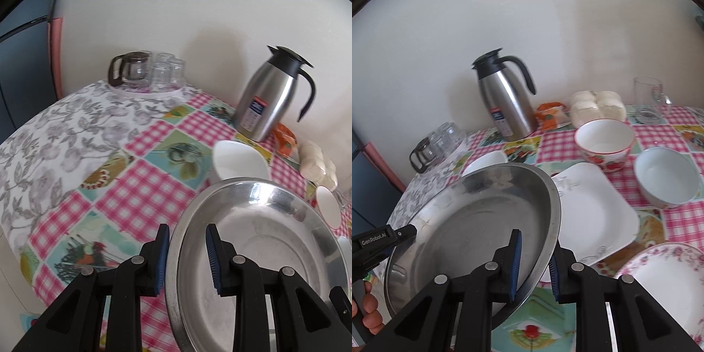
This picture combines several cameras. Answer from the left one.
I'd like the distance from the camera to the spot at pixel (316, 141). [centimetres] Depth: 42.8 cm.
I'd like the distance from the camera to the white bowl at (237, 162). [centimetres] Depth: 31.0 cm.
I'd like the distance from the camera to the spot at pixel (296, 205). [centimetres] Depth: 16.0 cm.
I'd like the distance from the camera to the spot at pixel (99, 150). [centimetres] Depth: 30.3 cm.
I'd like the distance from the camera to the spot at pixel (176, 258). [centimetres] Depth: 9.3 cm.
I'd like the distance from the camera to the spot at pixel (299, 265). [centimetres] Depth: 13.2 cm.
